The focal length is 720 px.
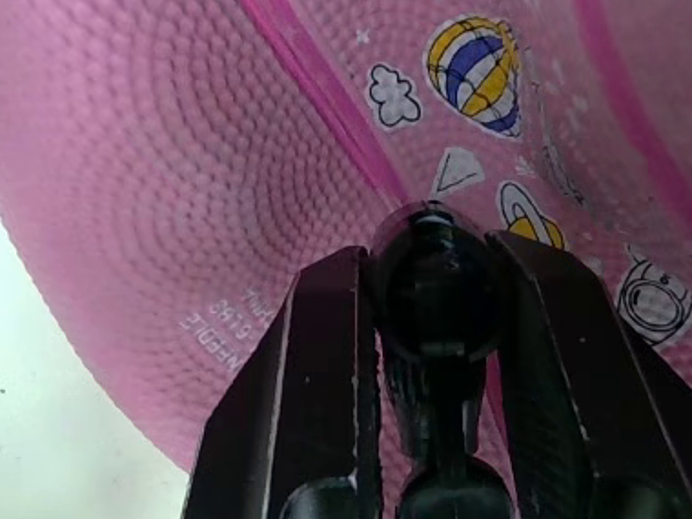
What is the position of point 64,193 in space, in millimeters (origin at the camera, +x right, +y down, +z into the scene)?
(-35, -8, 90)

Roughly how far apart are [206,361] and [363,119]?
43mm

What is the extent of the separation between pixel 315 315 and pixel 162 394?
42mm

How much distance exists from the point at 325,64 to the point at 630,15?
4.8 cm

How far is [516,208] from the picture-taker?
4.08 inches

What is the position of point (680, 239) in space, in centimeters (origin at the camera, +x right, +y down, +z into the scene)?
(3.8, -0.2, 8.0)

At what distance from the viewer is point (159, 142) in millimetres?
85

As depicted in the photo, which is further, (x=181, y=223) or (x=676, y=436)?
(x=181, y=223)

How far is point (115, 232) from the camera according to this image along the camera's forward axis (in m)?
0.092

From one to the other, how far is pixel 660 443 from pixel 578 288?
0.070 ft

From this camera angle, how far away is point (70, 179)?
0.087 meters

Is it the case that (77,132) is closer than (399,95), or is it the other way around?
(77,132)

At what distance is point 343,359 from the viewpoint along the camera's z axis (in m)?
0.073

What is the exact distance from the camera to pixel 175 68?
0.081 metres

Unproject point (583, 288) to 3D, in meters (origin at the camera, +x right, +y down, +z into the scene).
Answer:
(0.026, 0.003, 0.079)

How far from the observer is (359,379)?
2.78 inches

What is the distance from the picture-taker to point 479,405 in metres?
0.089

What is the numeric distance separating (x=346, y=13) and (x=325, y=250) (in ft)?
0.120

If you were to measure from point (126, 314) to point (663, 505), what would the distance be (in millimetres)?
73

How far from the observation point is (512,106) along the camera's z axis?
104 mm
